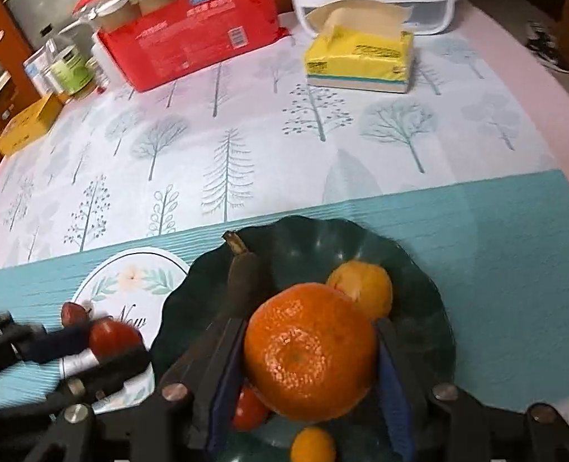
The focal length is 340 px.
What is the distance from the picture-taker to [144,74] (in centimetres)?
50.5

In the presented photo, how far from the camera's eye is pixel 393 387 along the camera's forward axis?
0.273 ft

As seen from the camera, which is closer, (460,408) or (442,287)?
(460,408)

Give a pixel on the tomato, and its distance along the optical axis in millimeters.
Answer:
(115, 334), 155 millimeters

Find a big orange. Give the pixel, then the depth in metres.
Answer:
(310, 358), 0.095 metres

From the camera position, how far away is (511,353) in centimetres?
21.3

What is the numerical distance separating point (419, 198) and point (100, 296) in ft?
1.144

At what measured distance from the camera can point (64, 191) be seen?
456mm

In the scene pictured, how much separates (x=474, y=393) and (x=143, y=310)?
1.001 ft

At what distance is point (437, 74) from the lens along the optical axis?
39.5cm

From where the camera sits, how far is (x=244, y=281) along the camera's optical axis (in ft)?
0.874

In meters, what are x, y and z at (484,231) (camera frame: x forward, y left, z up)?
(0.272, -0.181, 0.001)

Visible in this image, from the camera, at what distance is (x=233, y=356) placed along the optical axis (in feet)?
0.313

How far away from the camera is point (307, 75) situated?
0.415 metres

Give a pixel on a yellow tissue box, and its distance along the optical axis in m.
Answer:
(360, 59), 0.367 m

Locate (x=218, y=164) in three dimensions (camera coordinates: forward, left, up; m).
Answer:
(0.391, 0.078, 0.078)

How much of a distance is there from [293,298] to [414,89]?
1.244ft

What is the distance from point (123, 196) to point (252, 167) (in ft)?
0.582

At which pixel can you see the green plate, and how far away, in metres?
(425,294), 0.232 metres

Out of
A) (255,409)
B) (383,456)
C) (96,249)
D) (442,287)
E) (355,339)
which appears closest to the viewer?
(355,339)

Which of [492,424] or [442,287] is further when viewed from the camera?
[442,287]
